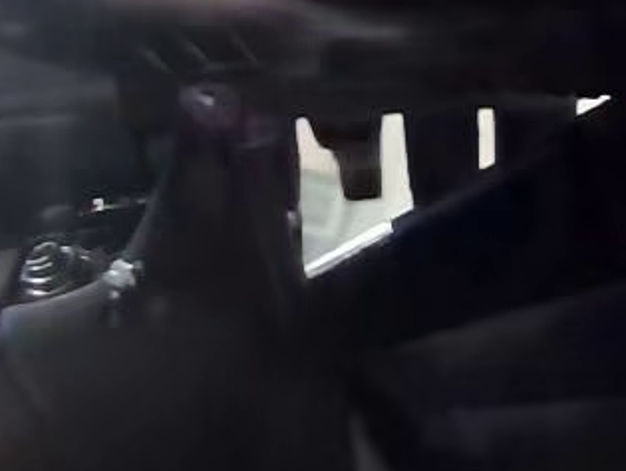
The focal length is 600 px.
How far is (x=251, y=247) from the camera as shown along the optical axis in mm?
60

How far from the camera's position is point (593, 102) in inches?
2.59

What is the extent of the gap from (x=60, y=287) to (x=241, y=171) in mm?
18

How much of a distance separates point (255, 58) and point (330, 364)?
3.4 centimetres

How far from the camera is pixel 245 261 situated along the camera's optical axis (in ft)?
0.20

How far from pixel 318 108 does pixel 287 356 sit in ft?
0.08

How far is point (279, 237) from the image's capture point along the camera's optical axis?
0.204ft

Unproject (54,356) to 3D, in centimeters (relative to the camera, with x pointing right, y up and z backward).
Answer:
(-2.2, -1.0, -5.2)

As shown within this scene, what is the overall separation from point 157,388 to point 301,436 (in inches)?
0.70

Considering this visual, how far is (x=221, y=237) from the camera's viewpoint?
2.28 inches

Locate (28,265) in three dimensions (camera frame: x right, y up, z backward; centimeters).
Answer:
(-2.4, -0.3, -5.3)

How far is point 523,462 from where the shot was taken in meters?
0.09

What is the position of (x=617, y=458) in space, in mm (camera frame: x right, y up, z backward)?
(41, -30, -81)

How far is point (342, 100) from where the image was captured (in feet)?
0.20

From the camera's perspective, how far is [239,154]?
55mm

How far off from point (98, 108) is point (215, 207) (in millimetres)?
14

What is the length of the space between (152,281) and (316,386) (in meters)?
0.02

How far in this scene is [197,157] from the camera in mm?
54
